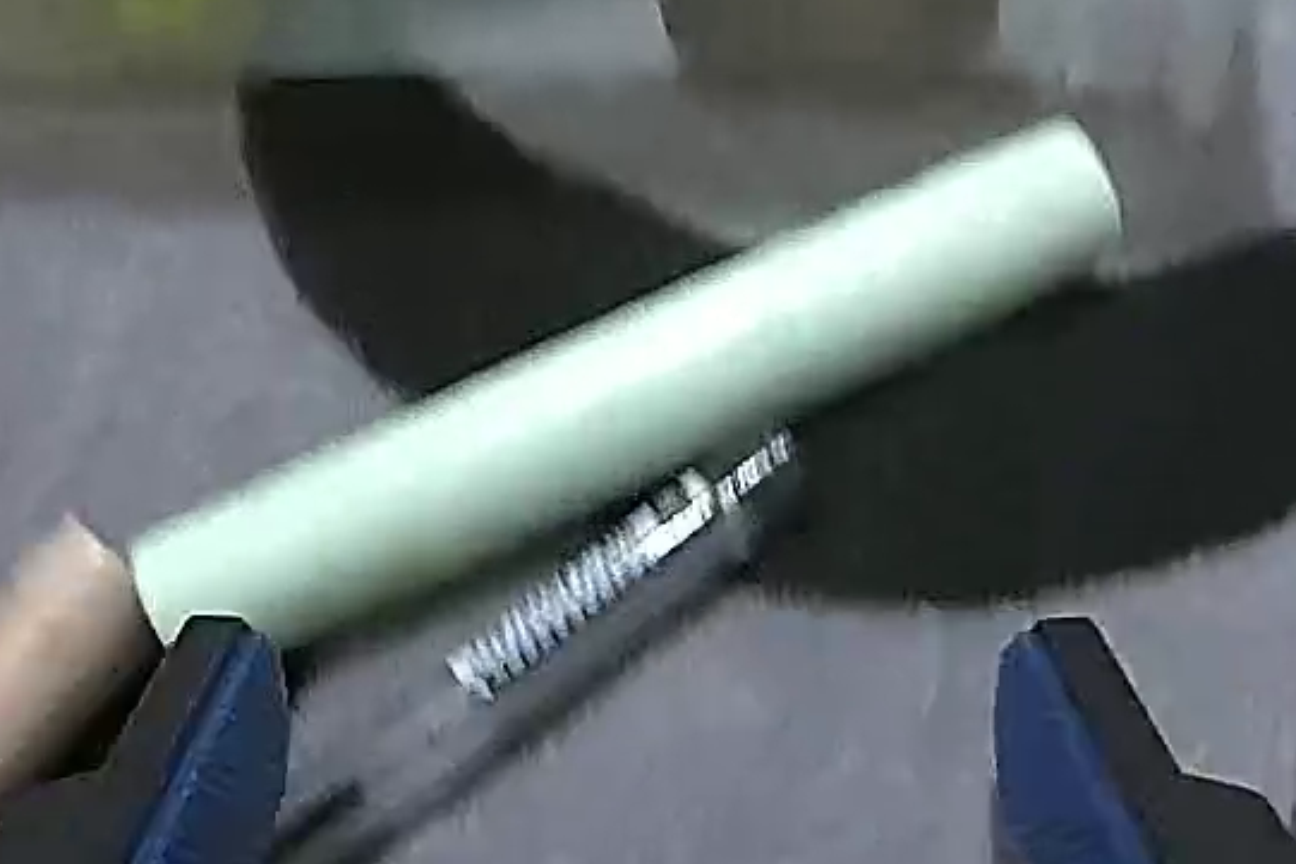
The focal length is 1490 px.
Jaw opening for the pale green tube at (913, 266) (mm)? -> 16 mm
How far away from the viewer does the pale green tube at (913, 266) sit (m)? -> 0.145 m
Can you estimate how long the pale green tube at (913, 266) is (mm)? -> 105 mm
